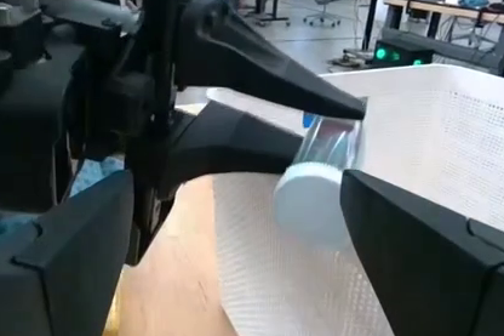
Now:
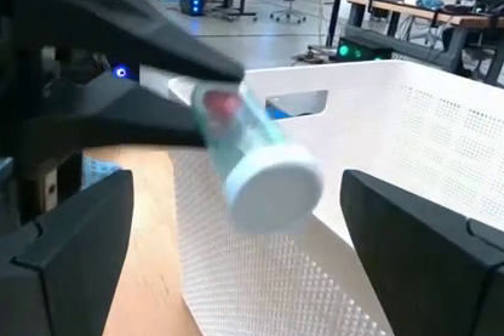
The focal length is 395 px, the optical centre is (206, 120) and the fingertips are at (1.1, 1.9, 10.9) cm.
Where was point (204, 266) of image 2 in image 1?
[244, 274]
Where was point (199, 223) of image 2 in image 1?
[238, 232]
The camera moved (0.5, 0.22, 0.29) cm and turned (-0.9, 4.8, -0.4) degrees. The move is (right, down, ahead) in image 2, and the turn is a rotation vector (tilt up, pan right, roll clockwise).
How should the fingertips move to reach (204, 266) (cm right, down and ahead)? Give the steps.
Same point in image 1: (244, 274)
Lens distortion: small
Corrected for the turn = (244, 274) rotated by (0.9, -4.8, 0.4) degrees = (210, 266)
Disparity in x = 210 − 204 = 6 px, too small to triangulate
Estimated depth ≈ 31.4 cm
Right of the camera = (x − centre x) × depth / focal length = (204 − 206) × 31.4 / 395 = -0.2 cm
Down from the camera = (y − centre y) × depth / focal length = (266 − 120) × 31.4 / 395 = 11.6 cm
From the fingertips = (right, down, depth) − fingertips = (-0.2, 11.6, 31.4) − (1.1, 1.9, 10.9) = (-1.3, 9.7, 20.5) cm
Is that point where the fingertips would close? no
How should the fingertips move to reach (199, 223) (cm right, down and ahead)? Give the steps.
Same point in image 1: (238, 232)
Lens distortion: small
Corrected for the turn = (238, 232) rotated by (0.9, -4.8, 0.4) degrees = (204, 225)
Disparity in x = 204 − 199 = 5 px, too small to triangulate
Estimated depth ≈ 30.2 cm
Right of the camera = (x − centre x) × depth / focal length = (199 − 206) × 30.2 / 395 = -0.5 cm
Down from the camera = (y − centre y) × depth / focal length = (223 − 120) × 30.2 / 395 = 7.9 cm
From the fingertips = (right, down, depth) − fingertips = (-0.5, 7.9, 30.2) − (1.1, 1.9, 10.9) = (-1.6, 6.0, 19.3) cm
Is that point where the fingertips would close? no
